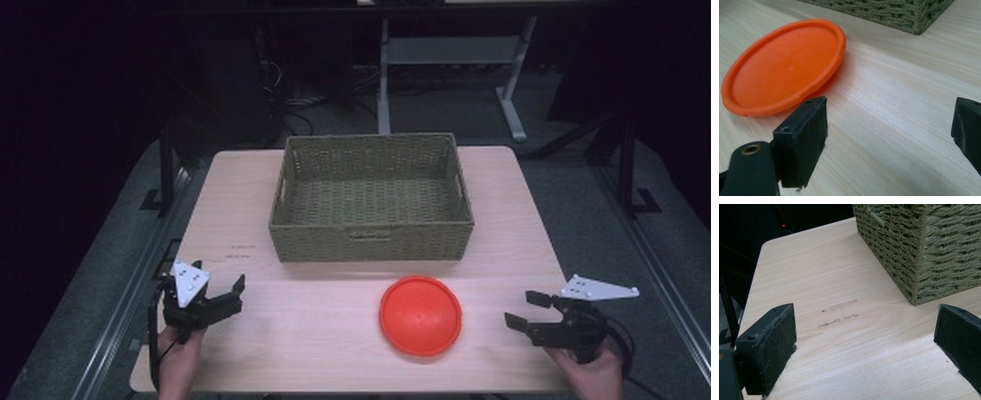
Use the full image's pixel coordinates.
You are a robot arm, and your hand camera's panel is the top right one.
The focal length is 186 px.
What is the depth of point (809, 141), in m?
0.075
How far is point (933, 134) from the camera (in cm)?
14.6
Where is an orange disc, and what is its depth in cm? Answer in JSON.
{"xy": [784, 65], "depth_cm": 22.8}
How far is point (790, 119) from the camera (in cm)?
7.3
